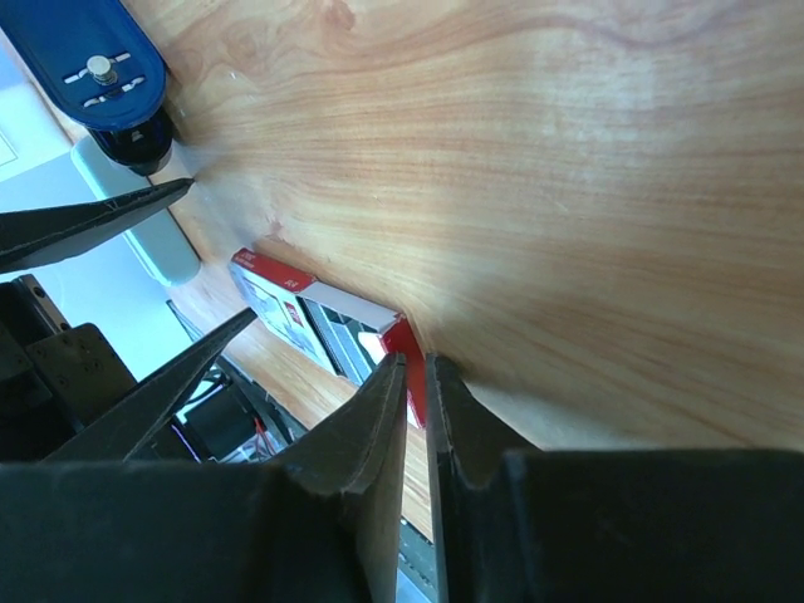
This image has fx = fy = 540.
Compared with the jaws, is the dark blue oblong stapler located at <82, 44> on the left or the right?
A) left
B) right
A
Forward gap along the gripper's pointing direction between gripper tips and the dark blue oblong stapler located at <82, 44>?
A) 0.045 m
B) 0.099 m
B
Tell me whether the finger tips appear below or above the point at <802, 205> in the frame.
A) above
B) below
B
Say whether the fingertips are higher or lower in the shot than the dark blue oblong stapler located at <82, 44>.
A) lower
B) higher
A
